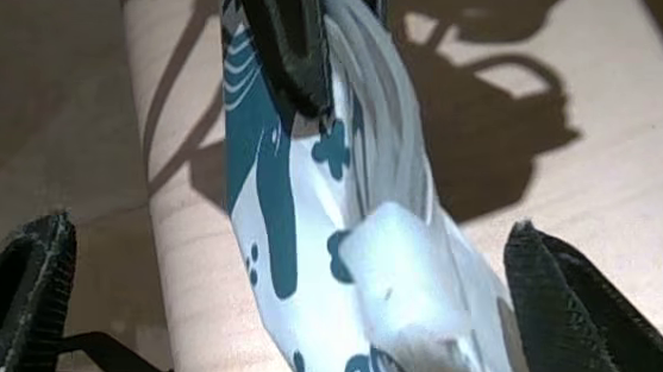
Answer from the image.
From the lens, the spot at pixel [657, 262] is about 26.8 cm away.
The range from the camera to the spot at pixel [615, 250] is 27.2 cm.
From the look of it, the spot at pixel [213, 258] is 29.2 cm from the camera.
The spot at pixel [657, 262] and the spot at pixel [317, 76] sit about 16.5 cm from each other.
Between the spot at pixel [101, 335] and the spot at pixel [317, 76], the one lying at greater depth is the spot at pixel [101, 335].
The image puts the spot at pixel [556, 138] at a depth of 29.6 cm.
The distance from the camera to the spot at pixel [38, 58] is 140.0 cm.
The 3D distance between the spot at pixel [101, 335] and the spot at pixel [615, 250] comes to 71.0 cm.
